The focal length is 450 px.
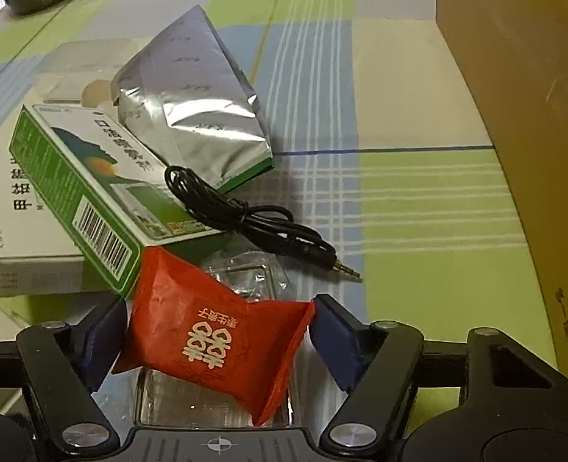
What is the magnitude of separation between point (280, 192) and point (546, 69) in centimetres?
15.2

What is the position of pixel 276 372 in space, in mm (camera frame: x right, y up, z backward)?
(-1, -42, -132)

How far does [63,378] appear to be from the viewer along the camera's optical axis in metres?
0.070

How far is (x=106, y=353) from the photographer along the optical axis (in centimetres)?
10.8

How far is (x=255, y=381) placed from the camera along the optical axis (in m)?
0.131

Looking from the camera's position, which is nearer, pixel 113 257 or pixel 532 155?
pixel 113 257

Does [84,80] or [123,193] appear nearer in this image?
[123,193]

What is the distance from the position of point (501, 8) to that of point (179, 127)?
0.184m

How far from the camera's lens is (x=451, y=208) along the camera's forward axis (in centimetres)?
23.1

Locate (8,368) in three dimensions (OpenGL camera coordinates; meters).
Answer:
(-0.055, -0.029, -0.078)

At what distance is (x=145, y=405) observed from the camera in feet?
0.484

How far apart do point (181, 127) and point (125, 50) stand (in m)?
0.214

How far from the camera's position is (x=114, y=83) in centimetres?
27.4

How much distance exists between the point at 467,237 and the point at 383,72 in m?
0.153

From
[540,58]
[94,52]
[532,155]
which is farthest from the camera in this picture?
[94,52]

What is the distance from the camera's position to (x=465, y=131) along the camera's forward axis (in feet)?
0.882

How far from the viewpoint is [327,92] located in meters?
0.305

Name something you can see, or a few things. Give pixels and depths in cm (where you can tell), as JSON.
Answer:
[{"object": "silver foil pouch", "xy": [196, 96], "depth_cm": 23.1}, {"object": "red candy packet", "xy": [214, 337], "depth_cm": 13.0}, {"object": "white box", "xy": [19, 236], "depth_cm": 18.2}, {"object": "clear plastic tray", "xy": [251, 270]}, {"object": "green box", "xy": [92, 188], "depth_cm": 17.3}, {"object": "black audio cable", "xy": [251, 218]}]
